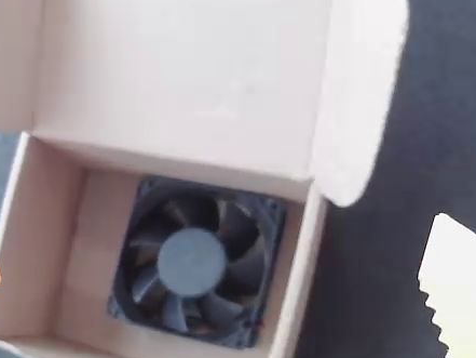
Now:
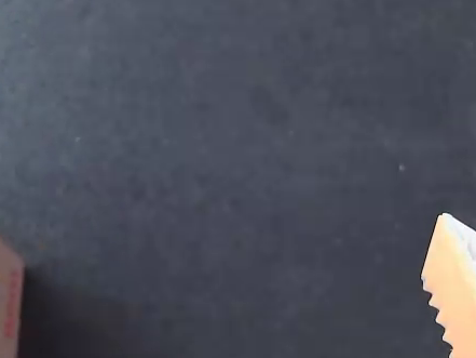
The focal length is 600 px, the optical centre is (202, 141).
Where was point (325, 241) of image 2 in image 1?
out of view
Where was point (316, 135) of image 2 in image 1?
out of view
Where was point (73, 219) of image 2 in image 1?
[383, 171]
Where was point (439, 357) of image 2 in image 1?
out of view
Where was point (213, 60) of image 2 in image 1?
out of view
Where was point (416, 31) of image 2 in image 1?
out of view
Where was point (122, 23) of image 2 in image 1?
out of view
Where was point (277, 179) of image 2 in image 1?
out of view
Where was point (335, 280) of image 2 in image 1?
out of view
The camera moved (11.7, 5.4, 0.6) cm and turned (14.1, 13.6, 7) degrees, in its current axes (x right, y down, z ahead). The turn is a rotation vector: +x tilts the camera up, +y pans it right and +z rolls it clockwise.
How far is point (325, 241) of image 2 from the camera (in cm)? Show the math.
Same point in image 1: out of view, so can't triangulate
Depth by eye ~ 35.4 cm
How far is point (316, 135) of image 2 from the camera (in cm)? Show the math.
Same point in image 1: out of view, so can't triangulate
Depth by eye ~ 38.9 cm
